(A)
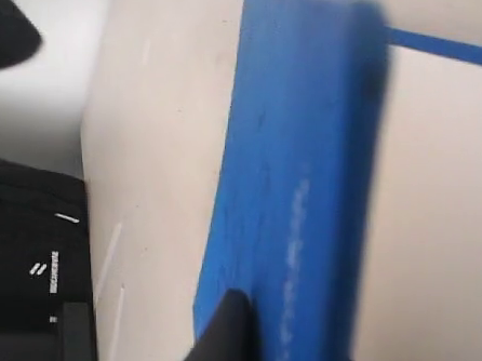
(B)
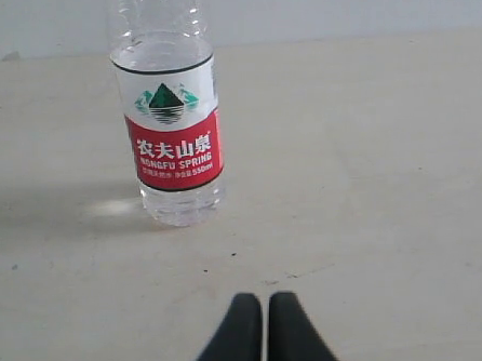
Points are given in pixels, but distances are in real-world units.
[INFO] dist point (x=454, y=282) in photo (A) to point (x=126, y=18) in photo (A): 59.9 cm.
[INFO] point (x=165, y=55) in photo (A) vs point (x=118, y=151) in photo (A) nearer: Point (x=165, y=55) in photo (A).
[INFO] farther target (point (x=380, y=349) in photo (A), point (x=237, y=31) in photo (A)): Point (x=237, y=31) in photo (A).
